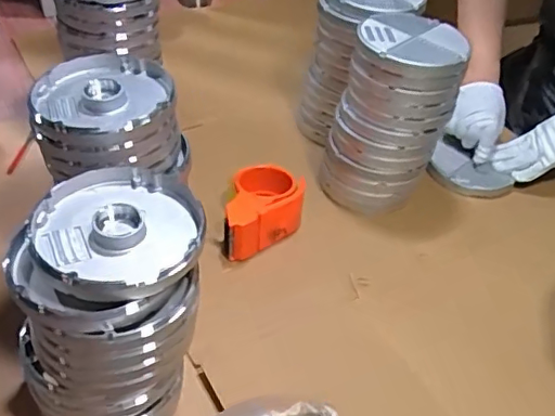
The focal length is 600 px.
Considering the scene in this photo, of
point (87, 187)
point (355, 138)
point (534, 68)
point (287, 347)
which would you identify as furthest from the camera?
point (534, 68)

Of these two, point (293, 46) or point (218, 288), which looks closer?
point (218, 288)

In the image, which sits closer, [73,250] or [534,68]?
[73,250]

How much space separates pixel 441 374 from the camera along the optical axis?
674 millimetres

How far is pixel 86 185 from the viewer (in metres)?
0.52

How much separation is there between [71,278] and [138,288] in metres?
0.05

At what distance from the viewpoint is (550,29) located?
3.246 feet

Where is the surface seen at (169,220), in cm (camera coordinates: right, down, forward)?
(-9.1, 1.1, 50.8)

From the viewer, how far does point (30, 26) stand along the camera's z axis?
110.9 cm

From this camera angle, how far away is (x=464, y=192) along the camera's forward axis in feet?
2.83

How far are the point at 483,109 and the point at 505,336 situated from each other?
35.1 centimetres

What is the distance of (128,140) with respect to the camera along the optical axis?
1.786 feet

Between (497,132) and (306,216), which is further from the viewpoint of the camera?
(497,132)

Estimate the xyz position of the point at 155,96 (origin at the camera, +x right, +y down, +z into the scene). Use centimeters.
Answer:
(-11.9, -10.8, 58.7)

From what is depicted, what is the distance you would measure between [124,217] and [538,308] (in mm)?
505

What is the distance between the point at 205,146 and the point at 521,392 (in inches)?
21.39

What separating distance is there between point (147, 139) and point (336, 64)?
384 millimetres

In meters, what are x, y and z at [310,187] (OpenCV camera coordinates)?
(0.045, -0.028, 0.833)

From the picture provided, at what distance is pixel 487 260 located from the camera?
77.4 cm

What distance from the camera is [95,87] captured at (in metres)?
0.58

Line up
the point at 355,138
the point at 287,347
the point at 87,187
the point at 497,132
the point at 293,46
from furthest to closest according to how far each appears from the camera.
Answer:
the point at 293,46
the point at 497,132
the point at 355,138
the point at 287,347
the point at 87,187

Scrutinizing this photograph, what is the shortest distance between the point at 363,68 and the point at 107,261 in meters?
0.41

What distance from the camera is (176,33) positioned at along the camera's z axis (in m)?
1.11
